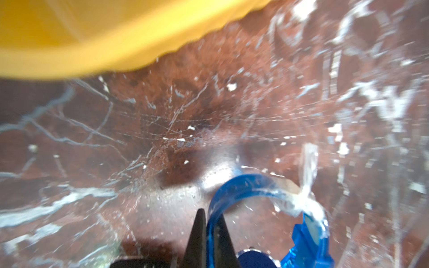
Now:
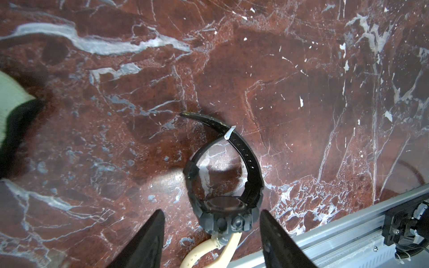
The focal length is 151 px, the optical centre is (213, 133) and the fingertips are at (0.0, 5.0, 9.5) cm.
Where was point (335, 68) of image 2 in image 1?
[325, 157]
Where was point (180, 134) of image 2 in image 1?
out of view
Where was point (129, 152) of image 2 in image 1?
out of view
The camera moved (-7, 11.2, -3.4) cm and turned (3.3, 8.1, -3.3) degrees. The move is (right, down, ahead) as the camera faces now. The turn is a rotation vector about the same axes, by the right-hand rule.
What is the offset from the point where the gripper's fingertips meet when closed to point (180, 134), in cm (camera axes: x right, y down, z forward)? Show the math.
In image 1: out of view, so can't triangulate
Estimated depth: about 14.1 cm
Right of the camera = (x - centre x) * depth / focal length = (180 - 213) * 14.1 / 151 = -3.1 cm
Down from the camera = (y - centre y) * depth / focal length = (134 - 133) * 14.1 / 151 = 0.1 cm
Offset = (right, down, depth) - fingertips = (-3.1, 0.1, 14.1) - (0.0, 5.0, 9.5) = (-3.1, -4.9, 4.6) cm
Between the fingers? no
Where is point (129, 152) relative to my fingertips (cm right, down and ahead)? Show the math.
In image 1: out of view, so can't triangulate
Estimated depth: about 13.0 cm
Right of the camera = (x - centre x) * depth / focal length = (129 - 213) * 13.0 / 151 = -7.2 cm
Down from the camera = (y - centre y) * depth / focal length = (152 - 133) * 13.0 / 151 = 1.6 cm
Offset = (right, down, depth) - fingertips = (-7.2, 1.6, 13.0) - (0.0, 5.0, 9.5) = (-7.2, -3.4, 3.5) cm
Between the fingers? no
